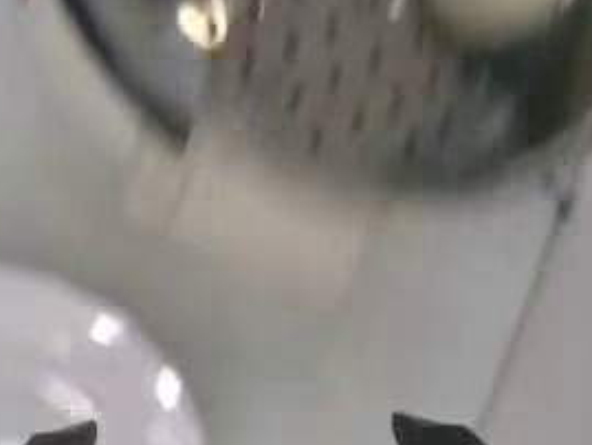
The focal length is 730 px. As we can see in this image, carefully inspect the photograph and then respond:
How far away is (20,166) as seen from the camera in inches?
16.44

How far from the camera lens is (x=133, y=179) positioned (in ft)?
1.476

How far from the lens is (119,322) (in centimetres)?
41.7

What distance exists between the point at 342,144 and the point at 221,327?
7.06 inches

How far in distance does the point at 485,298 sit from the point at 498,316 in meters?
0.020

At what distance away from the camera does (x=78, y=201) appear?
0.433 meters

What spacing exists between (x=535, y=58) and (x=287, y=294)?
21.8 cm

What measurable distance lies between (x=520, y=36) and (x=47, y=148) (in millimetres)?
267

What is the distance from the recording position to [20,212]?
417 mm

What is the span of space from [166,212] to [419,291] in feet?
0.671

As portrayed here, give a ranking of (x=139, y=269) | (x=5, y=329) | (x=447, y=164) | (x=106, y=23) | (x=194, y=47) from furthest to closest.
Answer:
(x=139, y=269) → (x=5, y=329) → (x=447, y=164) → (x=194, y=47) → (x=106, y=23)

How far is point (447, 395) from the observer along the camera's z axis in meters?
0.563

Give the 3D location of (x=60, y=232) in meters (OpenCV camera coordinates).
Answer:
(-0.143, 0.006, 0.428)

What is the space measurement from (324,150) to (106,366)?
190mm

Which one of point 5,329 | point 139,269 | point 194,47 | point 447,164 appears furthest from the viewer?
point 139,269

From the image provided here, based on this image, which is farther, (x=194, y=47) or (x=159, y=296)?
(x=159, y=296)

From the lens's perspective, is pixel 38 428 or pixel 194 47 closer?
pixel 194 47

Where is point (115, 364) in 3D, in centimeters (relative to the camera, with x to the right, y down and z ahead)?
(-10.9, 8.5, 42.5)

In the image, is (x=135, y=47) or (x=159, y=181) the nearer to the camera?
(x=135, y=47)

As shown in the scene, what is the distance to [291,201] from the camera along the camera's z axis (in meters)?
0.502

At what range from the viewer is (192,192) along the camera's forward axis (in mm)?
469

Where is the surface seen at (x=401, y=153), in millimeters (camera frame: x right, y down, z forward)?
(51, -34, 368)

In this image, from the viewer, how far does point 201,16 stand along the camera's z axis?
0.316 m
